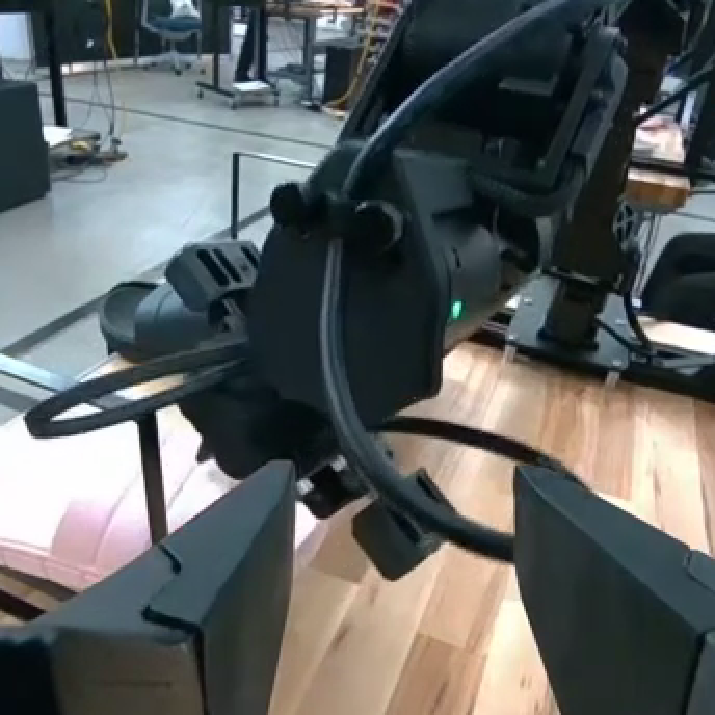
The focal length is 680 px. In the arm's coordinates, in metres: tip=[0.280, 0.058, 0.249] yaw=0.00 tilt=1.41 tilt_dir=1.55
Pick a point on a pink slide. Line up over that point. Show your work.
Pink slide: pixel (28, 501)
Spot straight below the gripper: below the picture
Offset right in the picture ≈ -0.178 m
Offset up in the picture ≈ 0.211 m
Picture right, in the arm's axes = (cos(yaw), sin(yaw)) = (cos(0.00), sin(0.00)) = (1.000, 0.000)
Picture up, in the arm's axes = (-sin(yaw), cos(yaw)) = (0.000, 1.000)
Move = offset right × picture right + offset up × picture up = -0.178 × (1.000, 0.000) + 0.211 × (0.000, 1.000) = (-0.178, 0.211) m
Target = tip + move = (0.280, 0.058) + (-0.178, 0.211) = (0.102, 0.269) m
Distance to move = √((-0.178)² + 0.211²) = 0.276 m
Lined up before the move (within 0.02 m)? 0.276 ≥ 0.02, so no
